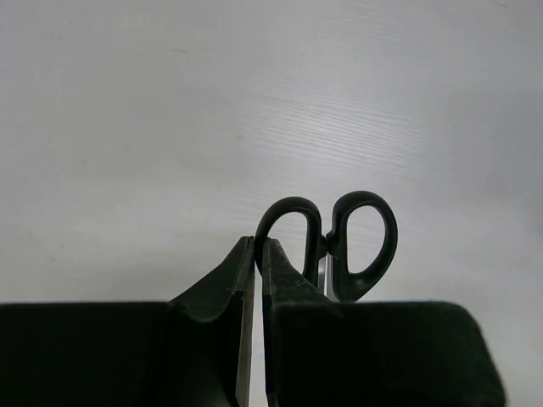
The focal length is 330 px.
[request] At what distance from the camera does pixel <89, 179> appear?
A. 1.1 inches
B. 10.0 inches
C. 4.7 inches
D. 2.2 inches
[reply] B
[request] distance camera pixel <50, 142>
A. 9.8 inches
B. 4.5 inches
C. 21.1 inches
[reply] A
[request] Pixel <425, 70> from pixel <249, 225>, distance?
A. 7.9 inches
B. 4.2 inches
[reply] A
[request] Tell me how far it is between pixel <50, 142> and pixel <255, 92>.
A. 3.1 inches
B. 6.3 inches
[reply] B
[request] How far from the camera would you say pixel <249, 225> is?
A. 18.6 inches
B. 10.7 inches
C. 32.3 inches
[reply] B
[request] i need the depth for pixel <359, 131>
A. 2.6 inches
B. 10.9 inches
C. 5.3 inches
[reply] B
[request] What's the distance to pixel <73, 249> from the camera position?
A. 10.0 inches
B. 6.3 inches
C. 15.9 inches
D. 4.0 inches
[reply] A
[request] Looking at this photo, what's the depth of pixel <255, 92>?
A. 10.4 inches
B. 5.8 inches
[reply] A
